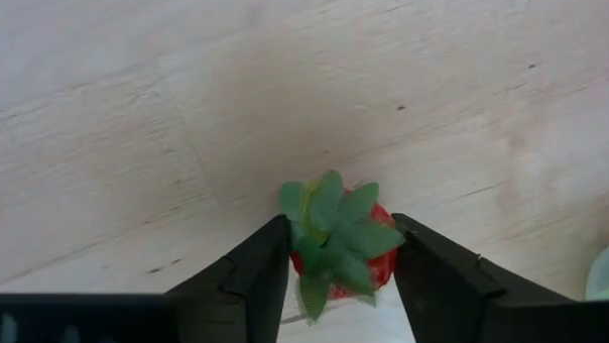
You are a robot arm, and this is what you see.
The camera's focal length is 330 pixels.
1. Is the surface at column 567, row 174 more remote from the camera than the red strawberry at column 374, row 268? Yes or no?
yes
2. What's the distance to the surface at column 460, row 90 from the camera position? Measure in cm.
around 10.8 cm
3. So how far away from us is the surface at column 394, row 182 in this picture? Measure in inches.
around 4.4 in
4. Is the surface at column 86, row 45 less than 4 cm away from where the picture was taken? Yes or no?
no
